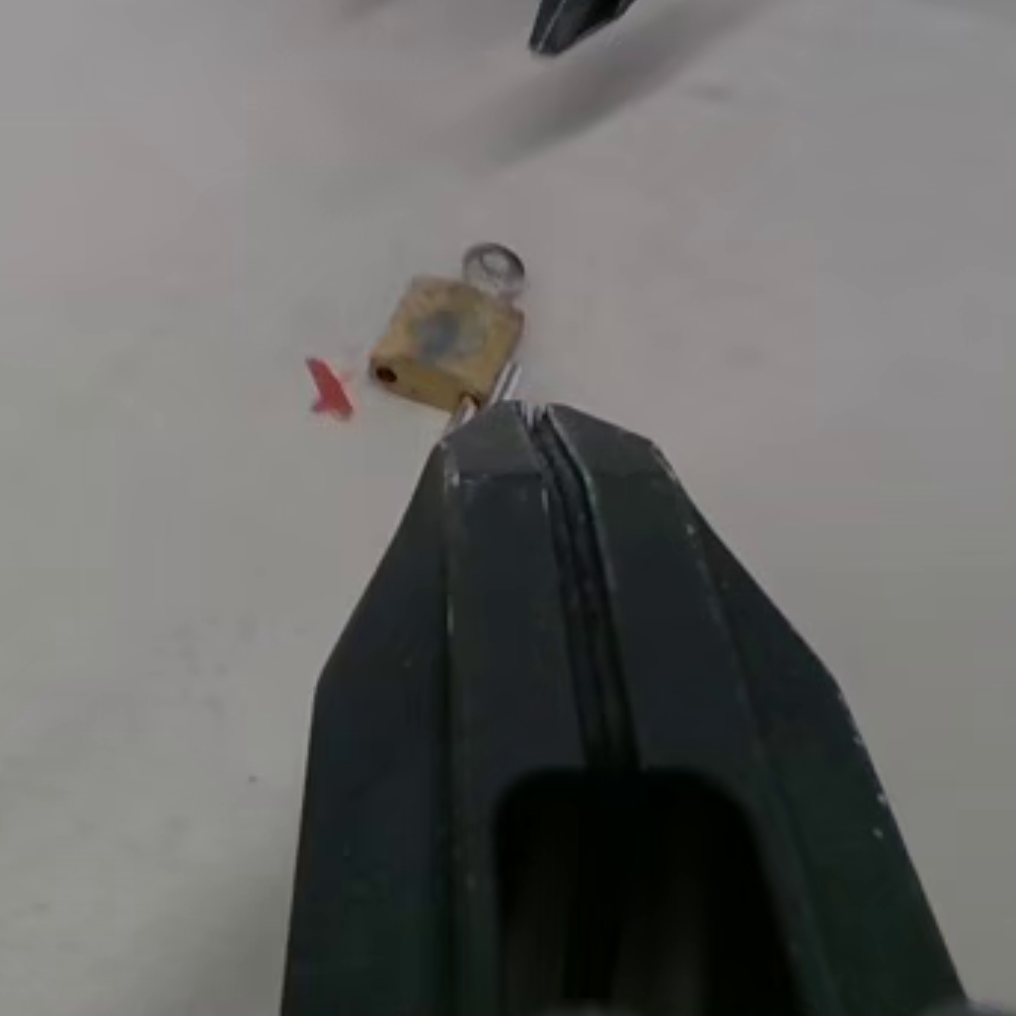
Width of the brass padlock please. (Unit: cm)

around 2.3 cm

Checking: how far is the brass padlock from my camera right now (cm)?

around 20.5 cm

